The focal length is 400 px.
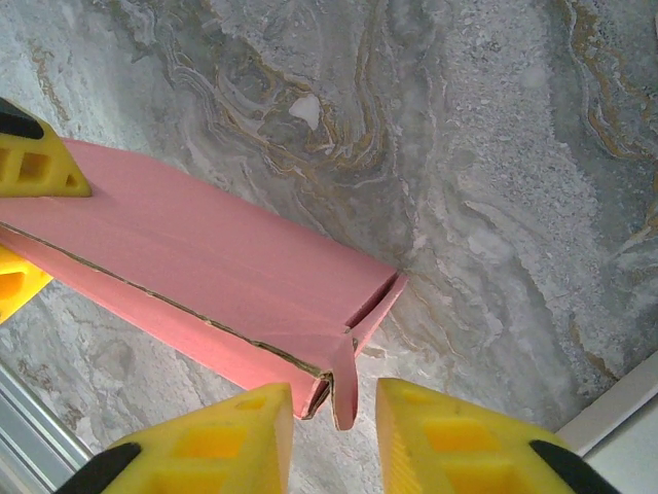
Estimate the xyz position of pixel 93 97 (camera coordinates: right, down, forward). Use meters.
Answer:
(-0.171, -0.108, 0.287)

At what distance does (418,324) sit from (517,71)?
0.149 m

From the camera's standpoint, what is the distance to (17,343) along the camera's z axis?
1.021 ft

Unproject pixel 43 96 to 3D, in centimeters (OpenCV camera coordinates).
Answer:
(-21.5, -11.4, 29.8)

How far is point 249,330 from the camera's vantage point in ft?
0.330

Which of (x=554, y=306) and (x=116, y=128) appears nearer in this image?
(x=554, y=306)

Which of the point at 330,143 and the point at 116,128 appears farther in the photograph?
the point at 116,128

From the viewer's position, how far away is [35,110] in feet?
0.986

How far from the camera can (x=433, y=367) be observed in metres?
0.230

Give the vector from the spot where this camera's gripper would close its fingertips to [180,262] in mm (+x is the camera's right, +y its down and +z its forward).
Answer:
(-49, -31, 34)

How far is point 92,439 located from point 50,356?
0.230 feet

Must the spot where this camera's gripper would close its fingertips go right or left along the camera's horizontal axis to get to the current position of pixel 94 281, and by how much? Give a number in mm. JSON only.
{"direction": "left", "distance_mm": 78}

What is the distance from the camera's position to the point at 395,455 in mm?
71

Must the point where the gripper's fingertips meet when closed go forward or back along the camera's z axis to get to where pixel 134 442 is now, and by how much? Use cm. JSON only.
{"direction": "back", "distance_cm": 2.7}

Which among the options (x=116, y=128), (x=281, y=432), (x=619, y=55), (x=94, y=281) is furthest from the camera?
(x=116, y=128)

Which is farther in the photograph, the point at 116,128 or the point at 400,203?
the point at 116,128

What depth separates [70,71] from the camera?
0.291 metres

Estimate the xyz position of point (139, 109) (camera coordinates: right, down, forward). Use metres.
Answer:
(-0.133, -0.096, 0.277)

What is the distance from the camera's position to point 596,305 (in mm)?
208

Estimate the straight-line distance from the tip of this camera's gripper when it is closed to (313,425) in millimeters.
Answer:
174

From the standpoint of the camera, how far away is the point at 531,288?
0.216 m

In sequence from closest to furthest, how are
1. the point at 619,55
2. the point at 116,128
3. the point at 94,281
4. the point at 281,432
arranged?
the point at 281,432 → the point at 94,281 → the point at 619,55 → the point at 116,128

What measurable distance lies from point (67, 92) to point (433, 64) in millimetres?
261

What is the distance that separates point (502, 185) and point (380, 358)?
0.393 ft

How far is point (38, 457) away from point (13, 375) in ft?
0.218

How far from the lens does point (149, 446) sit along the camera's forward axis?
0.210 feet

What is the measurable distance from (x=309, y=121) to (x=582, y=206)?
6.26 inches
